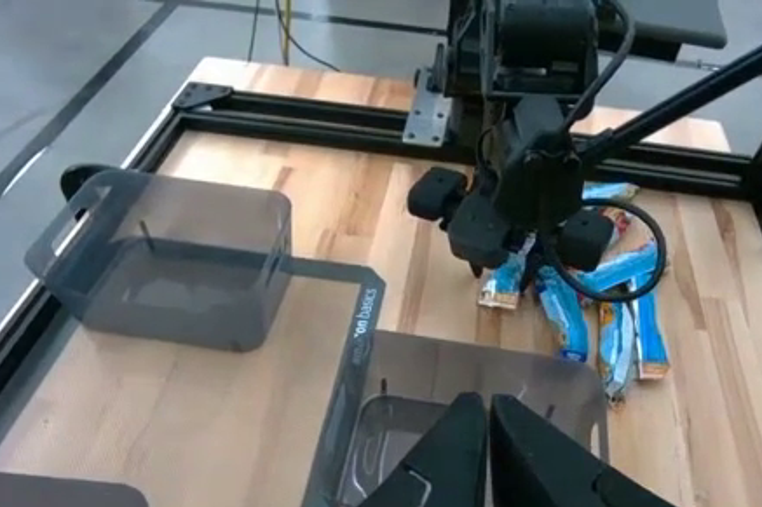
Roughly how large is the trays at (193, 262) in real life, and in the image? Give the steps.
Actual size ≈ 21.3 cm
Endpoints: (37, 240), (288, 276)
Apparent size = √((288 − 37)² + (276 − 240)²) = 254 px
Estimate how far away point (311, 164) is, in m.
0.685
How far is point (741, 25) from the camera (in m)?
2.793
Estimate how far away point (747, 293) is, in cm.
60.1
